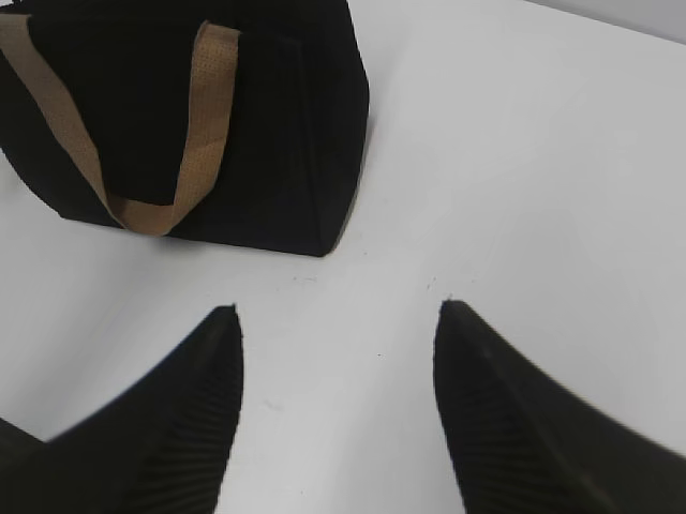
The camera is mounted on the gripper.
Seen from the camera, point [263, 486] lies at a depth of 0.37 metres.
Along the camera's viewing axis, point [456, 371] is 0.10 metres out.
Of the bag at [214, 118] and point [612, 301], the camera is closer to the bag at [214, 118].
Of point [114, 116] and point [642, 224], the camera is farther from point [642, 224].
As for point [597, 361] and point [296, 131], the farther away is point [597, 361].
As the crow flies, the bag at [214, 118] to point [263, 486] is 0.25 metres.
